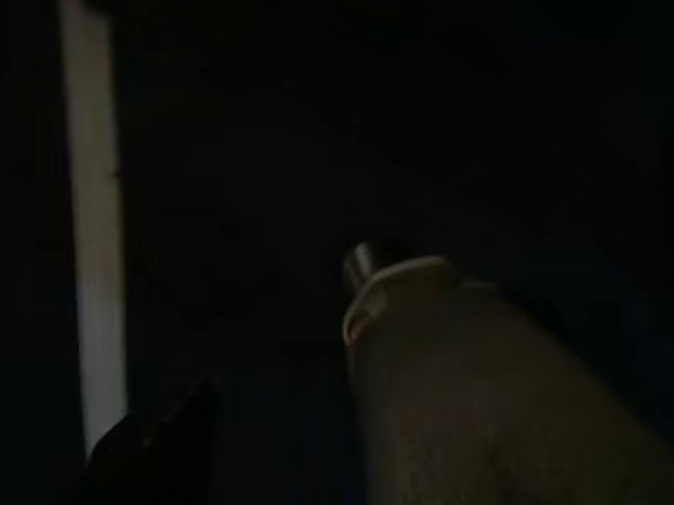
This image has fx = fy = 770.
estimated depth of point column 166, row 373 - 58 cm
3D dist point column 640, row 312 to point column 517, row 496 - 50 cm
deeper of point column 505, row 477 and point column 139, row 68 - point column 139, row 68
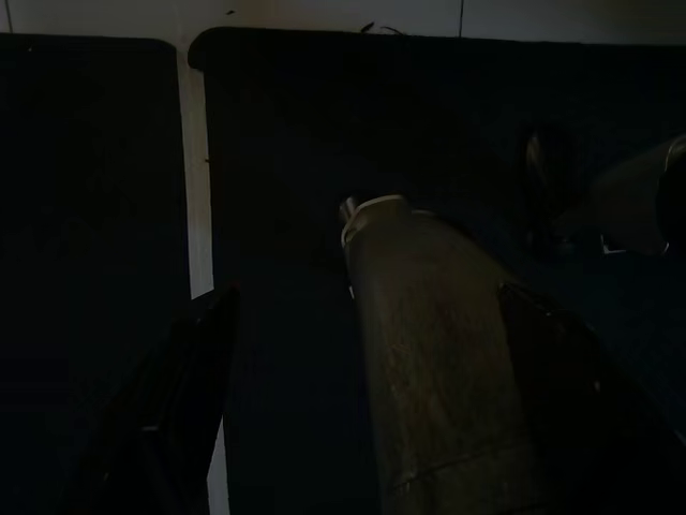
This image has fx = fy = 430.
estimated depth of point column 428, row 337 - 11 cm
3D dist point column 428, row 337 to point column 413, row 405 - 2 cm
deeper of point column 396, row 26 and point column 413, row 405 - point column 396, row 26
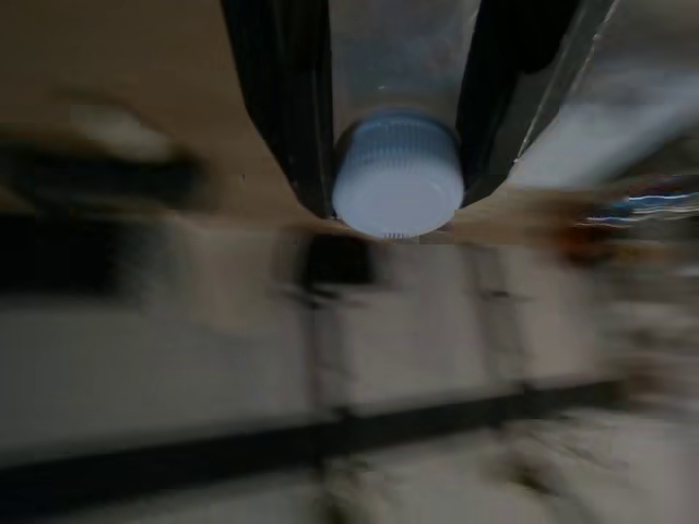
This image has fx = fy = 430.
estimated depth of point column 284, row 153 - 7 cm
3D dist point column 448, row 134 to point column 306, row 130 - 3 cm
